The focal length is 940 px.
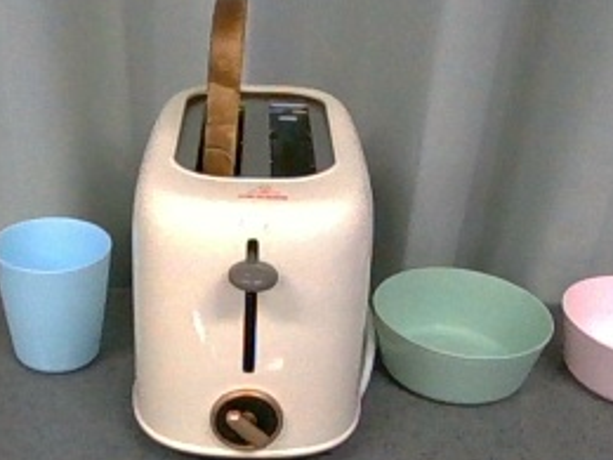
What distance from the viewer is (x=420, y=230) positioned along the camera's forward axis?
71.5 cm

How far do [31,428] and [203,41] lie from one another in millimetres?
283

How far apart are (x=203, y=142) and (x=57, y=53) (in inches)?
6.25

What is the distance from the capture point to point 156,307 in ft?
1.628

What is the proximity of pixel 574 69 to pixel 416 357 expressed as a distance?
23.0 centimetres

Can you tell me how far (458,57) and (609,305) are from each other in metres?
0.211

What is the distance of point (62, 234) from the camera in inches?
24.79

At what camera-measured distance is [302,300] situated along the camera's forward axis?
0.487 metres

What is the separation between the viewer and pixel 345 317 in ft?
1.659

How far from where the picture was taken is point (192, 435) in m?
0.519

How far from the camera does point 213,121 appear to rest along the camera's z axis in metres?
0.531

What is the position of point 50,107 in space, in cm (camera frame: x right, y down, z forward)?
(-17.9, -8.5, 66.0)

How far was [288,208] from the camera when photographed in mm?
480

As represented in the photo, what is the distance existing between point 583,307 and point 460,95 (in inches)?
6.91

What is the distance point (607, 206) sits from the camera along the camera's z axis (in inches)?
27.81

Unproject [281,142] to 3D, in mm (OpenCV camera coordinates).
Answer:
(-16, -51, 576)

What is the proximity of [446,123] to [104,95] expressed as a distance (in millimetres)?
245

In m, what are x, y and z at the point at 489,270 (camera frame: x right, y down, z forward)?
(0.144, 0.034, 0.766)
